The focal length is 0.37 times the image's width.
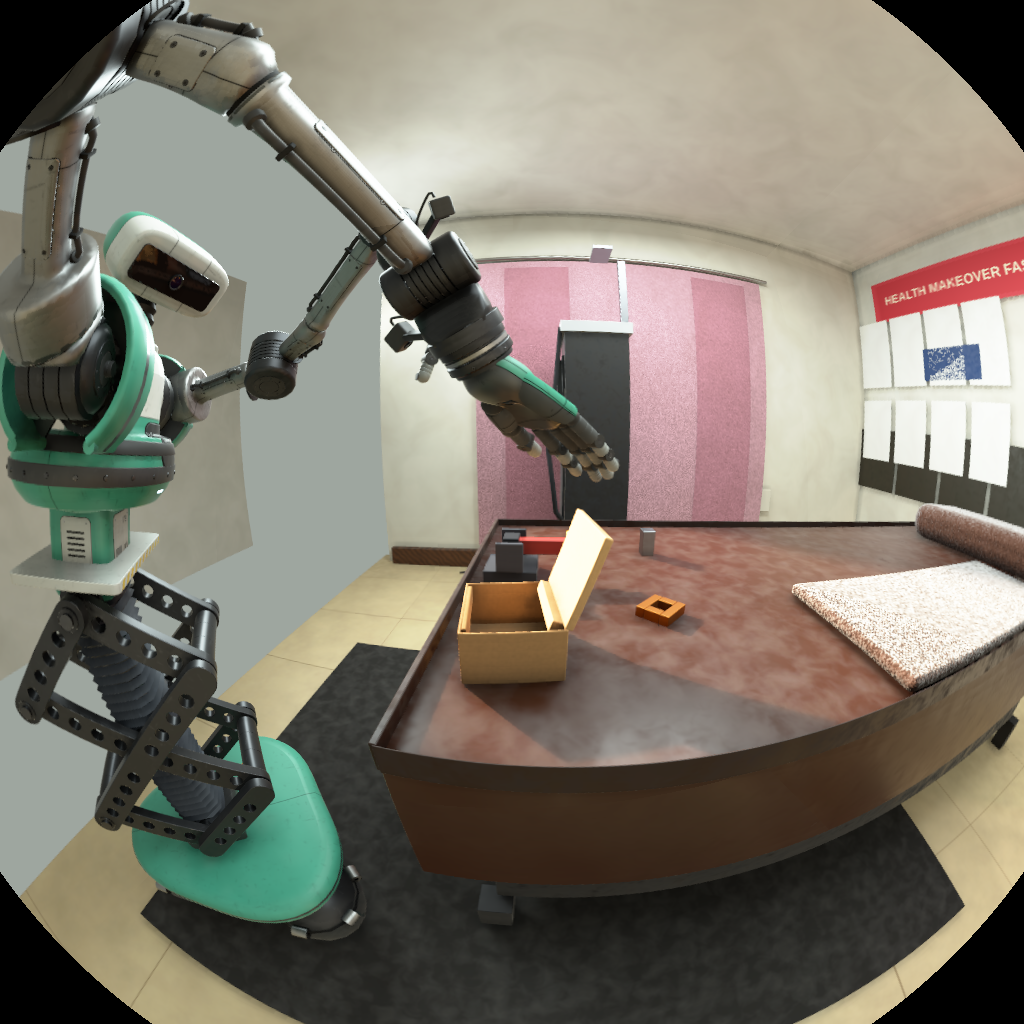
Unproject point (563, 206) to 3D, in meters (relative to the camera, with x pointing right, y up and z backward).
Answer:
(0.372, 2.206, -2.083)

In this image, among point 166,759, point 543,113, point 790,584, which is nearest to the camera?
point 166,759

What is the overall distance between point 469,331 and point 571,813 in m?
0.428

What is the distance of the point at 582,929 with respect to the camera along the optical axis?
44.2 cm

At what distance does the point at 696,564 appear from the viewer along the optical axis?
0.756 m

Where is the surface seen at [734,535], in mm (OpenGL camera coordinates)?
(643, -68, -960)

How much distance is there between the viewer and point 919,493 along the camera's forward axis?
1.615 m

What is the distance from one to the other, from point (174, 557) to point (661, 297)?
4.210 metres

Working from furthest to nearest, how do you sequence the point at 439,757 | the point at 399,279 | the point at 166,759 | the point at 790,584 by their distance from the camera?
1. the point at 790,584
2. the point at 166,759
3. the point at 439,757
4. the point at 399,279

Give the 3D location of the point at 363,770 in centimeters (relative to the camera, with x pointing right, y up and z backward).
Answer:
(-46.3, -80.6, -92.1)

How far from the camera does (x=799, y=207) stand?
1.416 metres

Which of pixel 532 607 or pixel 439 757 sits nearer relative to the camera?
pixel 439 757

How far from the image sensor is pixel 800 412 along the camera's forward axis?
2.320 metres

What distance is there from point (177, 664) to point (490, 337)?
580mm

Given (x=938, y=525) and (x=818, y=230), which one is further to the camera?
(x=818, y=230)

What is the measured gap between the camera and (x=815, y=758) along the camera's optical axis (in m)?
0.244

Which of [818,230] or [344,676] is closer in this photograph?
[344,676]

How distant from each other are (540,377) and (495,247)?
3.578 ft

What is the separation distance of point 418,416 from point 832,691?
2.717m

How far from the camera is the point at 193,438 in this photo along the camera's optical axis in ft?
7.708

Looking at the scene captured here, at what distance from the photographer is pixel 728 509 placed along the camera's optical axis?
2.482 metres

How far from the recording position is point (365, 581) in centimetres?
247.4

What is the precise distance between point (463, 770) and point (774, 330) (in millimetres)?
3286
